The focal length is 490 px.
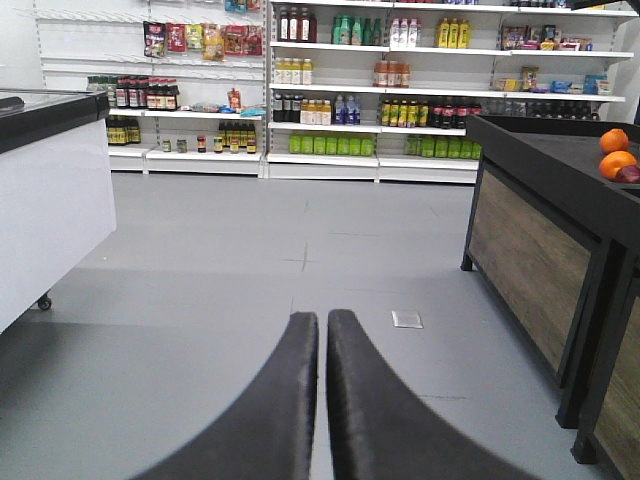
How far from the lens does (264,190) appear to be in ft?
11.915

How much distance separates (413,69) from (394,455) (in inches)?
167.04

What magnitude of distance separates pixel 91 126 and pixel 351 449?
1811 mm

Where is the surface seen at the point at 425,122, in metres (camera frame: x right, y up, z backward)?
(0.876, 0.814, -3.997)

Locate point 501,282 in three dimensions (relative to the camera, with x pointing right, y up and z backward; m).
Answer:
(0.732, -0.235, -1.969)

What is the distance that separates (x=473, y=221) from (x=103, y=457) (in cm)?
177.9

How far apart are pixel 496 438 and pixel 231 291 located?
120.1cm

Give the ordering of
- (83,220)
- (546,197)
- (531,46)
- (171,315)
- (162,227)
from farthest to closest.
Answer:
(531,46)
(162,227)
(171,315)
(83,220)
(546,197)

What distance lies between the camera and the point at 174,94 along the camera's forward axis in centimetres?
393.8

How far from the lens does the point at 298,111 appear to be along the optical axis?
12.995 feet

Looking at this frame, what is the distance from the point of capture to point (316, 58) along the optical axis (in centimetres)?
402.1

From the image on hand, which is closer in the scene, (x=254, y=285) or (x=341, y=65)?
(x=254, y=285)

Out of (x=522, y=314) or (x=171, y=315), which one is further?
(x=171, y=315)

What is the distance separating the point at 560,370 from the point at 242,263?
4.862 ft

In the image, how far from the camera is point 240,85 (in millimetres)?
4107

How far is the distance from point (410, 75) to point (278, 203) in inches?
64.25

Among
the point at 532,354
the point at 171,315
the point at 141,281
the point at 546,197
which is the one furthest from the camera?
the point at 141,281

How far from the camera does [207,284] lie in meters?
2.218

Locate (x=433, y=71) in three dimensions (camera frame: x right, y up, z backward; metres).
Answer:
(0.949, 1.236, -4.040)

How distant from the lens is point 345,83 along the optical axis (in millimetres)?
4088

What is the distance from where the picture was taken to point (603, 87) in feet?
12.864

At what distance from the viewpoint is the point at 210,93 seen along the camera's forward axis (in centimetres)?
412.6
